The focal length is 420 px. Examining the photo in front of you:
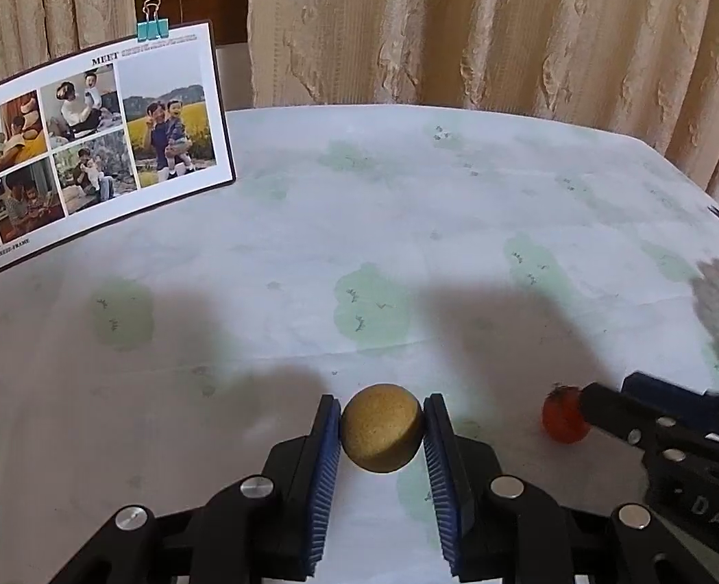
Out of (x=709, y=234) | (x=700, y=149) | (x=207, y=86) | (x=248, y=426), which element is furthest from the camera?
(x=700, y=149)

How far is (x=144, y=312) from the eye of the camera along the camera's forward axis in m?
0.233

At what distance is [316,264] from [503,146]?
0.925 ft

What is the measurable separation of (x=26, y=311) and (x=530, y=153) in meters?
0.494

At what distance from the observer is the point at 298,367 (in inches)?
8.39

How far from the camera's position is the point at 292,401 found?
0.650 feet

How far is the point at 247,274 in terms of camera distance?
10.31 inches

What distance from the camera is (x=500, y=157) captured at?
1.326 ft

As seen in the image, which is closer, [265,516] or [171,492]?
[265,516]

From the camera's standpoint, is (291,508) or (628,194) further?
(628,194)

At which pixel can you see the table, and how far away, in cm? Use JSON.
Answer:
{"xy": [249, 273], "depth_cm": 26.3}

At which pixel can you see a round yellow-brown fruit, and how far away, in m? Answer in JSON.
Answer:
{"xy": [381, 428], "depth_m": 0.109}

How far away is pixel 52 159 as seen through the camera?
25.2cm

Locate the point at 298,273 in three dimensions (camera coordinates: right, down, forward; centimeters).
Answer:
(-3.8, -1.1, 26.4)

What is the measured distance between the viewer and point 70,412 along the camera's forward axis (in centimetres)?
17.9

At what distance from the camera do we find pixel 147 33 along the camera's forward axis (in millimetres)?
254

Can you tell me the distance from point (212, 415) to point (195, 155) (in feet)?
0.736

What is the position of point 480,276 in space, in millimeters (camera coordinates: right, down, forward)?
(80, -10, 271)

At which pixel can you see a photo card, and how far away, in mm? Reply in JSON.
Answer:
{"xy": [64, 156], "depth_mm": 257}

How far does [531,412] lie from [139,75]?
14.00 inches
